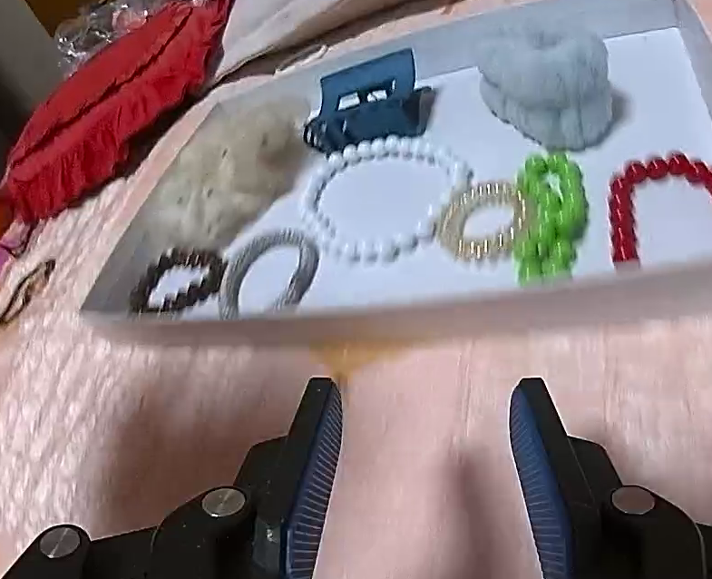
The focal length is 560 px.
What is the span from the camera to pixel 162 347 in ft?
0.97

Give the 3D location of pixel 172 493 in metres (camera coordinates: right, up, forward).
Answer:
(-0.082, -0.090, 0.226)

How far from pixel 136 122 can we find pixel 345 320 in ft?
1.18

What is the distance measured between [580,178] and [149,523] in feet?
0.78

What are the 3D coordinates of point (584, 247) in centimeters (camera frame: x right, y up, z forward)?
(8.7, 1.5, 20.0)

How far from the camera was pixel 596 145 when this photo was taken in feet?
0.76

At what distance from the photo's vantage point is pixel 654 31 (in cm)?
26.8

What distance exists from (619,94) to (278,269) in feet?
0.64

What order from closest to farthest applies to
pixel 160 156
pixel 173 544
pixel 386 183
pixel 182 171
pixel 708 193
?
pixel 173 544 → pixel 708 193 → pixel 386 183 → pixel 182 171 → pixel 160 156

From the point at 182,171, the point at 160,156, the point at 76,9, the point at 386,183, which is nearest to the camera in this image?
the point at 386,183

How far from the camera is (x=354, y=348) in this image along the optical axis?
230mm

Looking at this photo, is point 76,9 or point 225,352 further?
point 76,9

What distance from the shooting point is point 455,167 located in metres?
0.26

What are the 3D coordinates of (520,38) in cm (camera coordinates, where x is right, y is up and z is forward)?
(7.5, 11.6, 23.3)

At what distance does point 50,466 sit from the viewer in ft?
0.93

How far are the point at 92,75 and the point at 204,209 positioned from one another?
35.9 centimetres

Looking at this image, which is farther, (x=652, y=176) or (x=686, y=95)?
(x=686, y=95)

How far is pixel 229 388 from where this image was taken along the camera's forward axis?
25.1 centimetres

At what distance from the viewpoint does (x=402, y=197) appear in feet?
0.90

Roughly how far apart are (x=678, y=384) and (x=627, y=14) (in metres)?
0.23

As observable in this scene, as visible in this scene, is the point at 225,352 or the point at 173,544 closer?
the point at 173,544

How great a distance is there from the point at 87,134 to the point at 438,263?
0.42 metres

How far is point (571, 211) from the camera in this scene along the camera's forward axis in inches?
8.07
